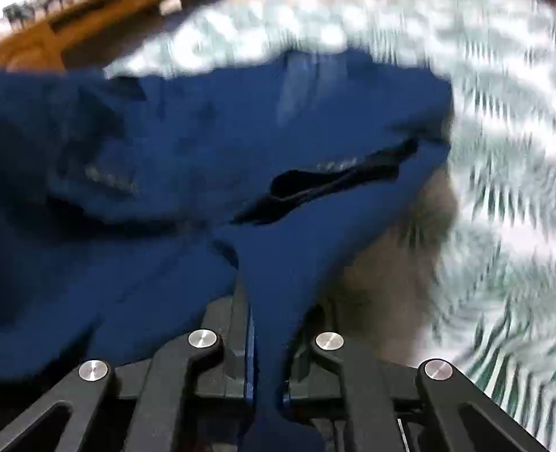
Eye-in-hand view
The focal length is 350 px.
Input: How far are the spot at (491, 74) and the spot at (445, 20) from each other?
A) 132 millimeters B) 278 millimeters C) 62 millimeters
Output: B) 278 millimeters
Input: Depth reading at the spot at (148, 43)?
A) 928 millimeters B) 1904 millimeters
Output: A) 928 millimeters
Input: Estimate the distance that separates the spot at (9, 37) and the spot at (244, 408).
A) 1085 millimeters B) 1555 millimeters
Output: B) 1555 millimeters
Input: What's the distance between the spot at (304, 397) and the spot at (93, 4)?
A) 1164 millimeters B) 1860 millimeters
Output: B) 1860 millimeters
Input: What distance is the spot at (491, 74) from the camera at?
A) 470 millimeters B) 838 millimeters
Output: A) 470 millimeters
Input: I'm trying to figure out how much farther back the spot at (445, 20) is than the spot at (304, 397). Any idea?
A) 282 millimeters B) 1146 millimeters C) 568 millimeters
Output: C) 568 millimeters
